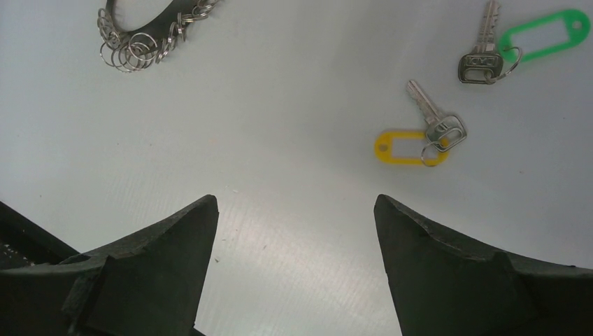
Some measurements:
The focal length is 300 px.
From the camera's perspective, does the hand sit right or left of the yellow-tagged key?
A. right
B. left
B
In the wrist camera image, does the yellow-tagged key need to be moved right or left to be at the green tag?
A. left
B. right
B
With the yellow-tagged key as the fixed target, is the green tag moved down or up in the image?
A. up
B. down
B
